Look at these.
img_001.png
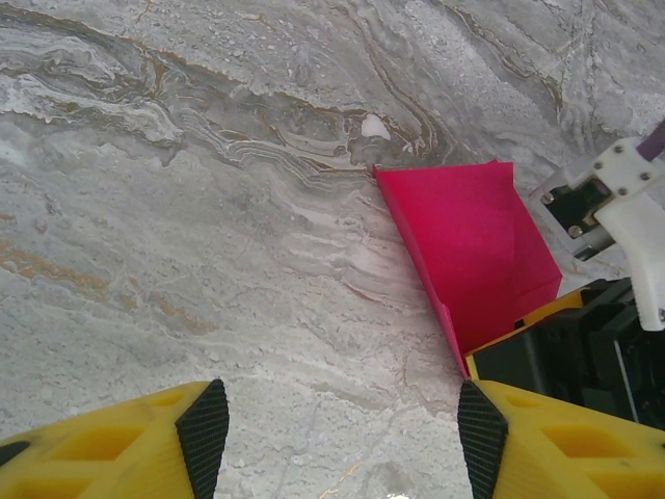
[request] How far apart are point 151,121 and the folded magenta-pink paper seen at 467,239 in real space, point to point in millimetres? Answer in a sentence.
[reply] A string stretched from point 151,121 to the folded magenta-pink paper seen at 467,239 would measure 204 mm.
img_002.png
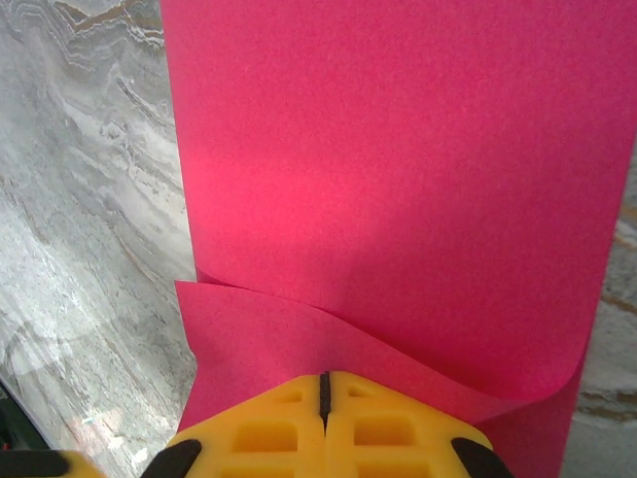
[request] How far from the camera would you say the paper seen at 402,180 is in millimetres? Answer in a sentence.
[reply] In this image, the depth of the paper seen at 402,180 is roughly 70 mm.
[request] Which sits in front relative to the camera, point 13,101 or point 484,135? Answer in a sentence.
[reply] The nearer to the camera, of point 13,101 and point 484,135, is point 484,135.
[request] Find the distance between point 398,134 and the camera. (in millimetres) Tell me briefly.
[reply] The range from the camera to point 398,134 is 68 mm.
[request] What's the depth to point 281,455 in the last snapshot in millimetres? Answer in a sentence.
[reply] Judging by eye, point 281,455 in the last snapshot is 59 mm from the camera.
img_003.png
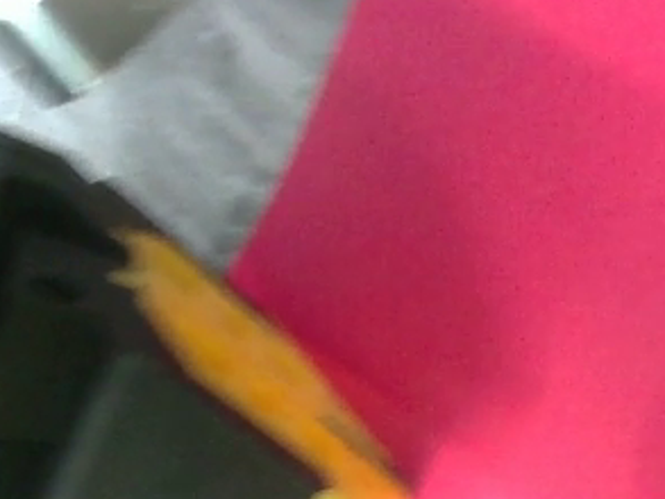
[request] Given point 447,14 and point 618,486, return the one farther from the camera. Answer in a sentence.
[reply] Of point 447,14 and point 618,486, the one with the larger depth is point 447,14.
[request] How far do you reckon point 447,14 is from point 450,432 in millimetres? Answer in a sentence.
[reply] The real-world distance between point 447,14 and point 450,432 is approximately 71 mm.
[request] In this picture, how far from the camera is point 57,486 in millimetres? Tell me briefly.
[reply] Measured from the camera, point 57,486 is 102 mm away.
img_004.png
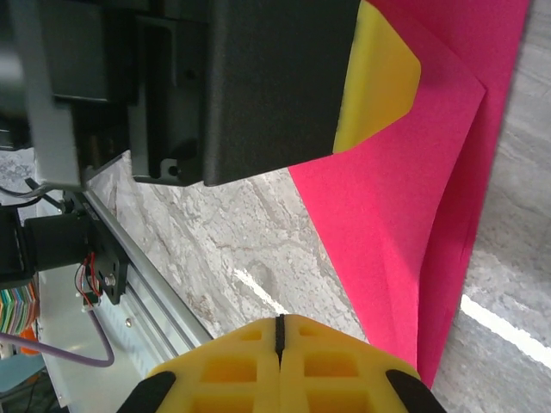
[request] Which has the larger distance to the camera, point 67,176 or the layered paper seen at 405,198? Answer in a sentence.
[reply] Of the two, point 67,176 and the layered paper seen at 405,198, the farther is the layered paper seen at 405,198.
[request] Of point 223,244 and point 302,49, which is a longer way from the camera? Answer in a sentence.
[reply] Of point 223,244 and point 302,49, the one sitting further away is point 223,244.
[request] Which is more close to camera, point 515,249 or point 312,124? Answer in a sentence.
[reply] Of point 515,249 and point 312,124, nearest the camera position is point 312,124.
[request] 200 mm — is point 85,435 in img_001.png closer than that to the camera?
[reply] Yes
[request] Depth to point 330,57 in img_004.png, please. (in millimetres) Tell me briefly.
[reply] Point 330,57 in img_004.png is at a depth of 78 mm.
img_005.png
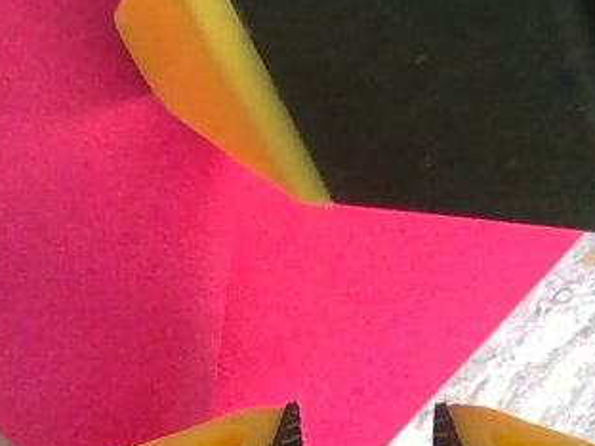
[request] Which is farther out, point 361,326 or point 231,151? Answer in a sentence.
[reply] Between point 361,326 and point 231,151, the one lying at greater depth is point 361,326.
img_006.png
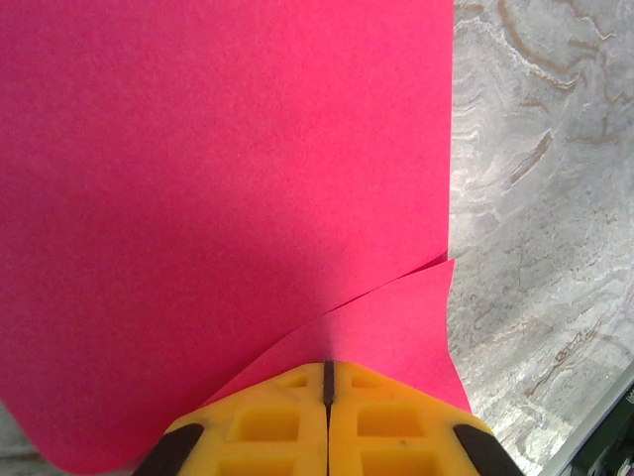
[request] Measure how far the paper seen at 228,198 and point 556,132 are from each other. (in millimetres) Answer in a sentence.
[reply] A string stretched from the paper seen at 228,198 to point 556,132 would measure 116 mm.
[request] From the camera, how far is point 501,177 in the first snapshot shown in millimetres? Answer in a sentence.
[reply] Seen from the camera, point 501,177 in the first snapshot shown lies at a depth of 294 mm.
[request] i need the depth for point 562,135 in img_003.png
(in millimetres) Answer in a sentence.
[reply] Looking through the camera, point 562,135 in img_003.png is about 144 mm away.
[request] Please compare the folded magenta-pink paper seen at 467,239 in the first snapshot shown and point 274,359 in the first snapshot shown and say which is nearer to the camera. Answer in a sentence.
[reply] In the comparison between the folded magenta-pink paper seen at 467,239 in the first snapshot shown and point 274,359 in the first snapshot shown, the closer to the camera is point 274,359 in the first snapshot shown.
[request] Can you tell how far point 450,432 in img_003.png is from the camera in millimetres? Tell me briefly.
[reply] Point 450,432 in img_003.png is at a depth of 147 mm.
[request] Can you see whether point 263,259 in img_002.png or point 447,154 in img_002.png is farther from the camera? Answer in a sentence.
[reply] Given point 263,259 in img_002.png and point 447,154 in img_002.png, the farther one from the lens is point 263,259 in img_002.png.
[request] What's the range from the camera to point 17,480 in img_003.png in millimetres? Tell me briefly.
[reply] Point 17,480 in img_003.png is at a depth of 108 mm.
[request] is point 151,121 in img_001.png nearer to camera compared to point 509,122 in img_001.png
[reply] Yes
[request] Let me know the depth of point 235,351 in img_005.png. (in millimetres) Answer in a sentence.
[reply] The distance between the lens and point 235,351 in img_005.png is 125 mm.
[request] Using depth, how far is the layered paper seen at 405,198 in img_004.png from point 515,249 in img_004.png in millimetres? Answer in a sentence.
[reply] The vector from the layered paper seen at 405,198 in img_004.png to point 515,249 in img_004.png has a length of 41 mm.
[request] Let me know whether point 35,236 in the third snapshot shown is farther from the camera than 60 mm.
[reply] Yes
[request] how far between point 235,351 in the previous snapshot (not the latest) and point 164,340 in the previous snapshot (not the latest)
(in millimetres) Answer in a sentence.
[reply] A string stretched from point 235,351 in the previous snapshot (not the latest) to point 164,340 in the previous snapshot (not the latest) would measure 12 mm.
